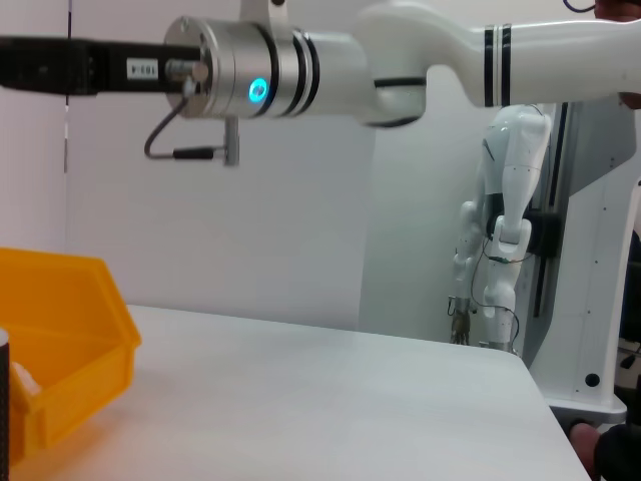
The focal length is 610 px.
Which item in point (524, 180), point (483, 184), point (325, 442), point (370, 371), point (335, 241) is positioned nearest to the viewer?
point (325, 442)

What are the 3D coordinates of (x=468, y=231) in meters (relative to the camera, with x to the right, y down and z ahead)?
(0.583, -0.041, 2.305)

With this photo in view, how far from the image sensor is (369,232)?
2557 mm

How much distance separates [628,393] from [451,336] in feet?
2.213

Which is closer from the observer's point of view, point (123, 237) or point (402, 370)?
point (402, 370)

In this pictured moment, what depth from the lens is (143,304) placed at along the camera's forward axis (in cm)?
82.0

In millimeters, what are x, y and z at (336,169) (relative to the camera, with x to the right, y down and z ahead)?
(29, -94, 781)

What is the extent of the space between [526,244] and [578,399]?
54.6cm

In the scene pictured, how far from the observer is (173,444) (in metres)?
0.442

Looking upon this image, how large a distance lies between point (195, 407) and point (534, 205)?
1707mm

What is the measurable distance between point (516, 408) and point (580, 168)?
4.837 feet

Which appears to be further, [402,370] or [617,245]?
[617,245]

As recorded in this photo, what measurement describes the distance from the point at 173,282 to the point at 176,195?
115 mm

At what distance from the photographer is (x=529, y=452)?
0.475m

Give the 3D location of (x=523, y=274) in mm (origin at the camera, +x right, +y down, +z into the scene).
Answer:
(669, 100, 1957)

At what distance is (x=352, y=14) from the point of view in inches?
29.98

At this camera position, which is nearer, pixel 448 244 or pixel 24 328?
pixel 24 328

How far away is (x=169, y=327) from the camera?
2.370 feet

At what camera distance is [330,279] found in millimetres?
795

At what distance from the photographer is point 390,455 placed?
0.450 m

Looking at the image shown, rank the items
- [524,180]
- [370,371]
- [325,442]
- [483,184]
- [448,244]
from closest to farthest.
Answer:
[325,442]
[370,371]
[524,180]
[483,184]
[448,244]

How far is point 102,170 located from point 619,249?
160.9 cm

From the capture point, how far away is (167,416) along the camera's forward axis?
487mm
